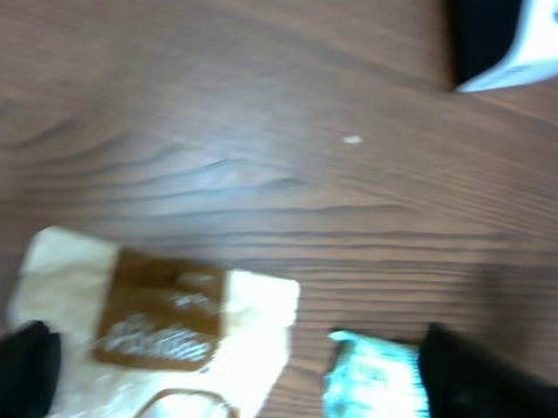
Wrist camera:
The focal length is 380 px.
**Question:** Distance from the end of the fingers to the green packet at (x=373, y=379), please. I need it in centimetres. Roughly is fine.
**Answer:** 22 cm away.

